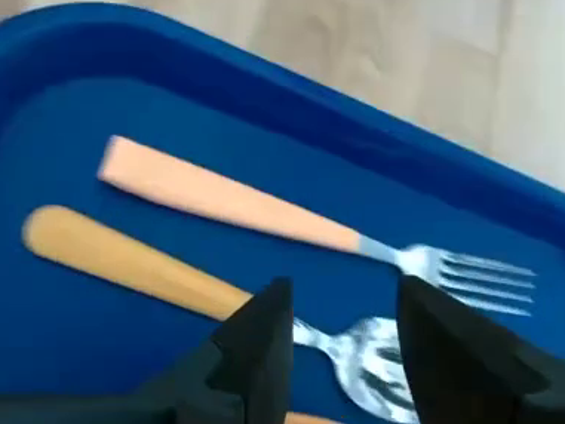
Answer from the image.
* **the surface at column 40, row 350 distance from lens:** 0.172 meters.
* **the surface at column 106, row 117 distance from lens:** 0.199 meters.
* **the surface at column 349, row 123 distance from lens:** 0.213 meters.
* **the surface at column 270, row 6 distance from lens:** 0.236 meters.
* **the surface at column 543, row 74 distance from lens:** 0.289 meters.
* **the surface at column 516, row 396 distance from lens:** 0.057 meters.
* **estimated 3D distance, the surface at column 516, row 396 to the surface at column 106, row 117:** 0.184 meters.
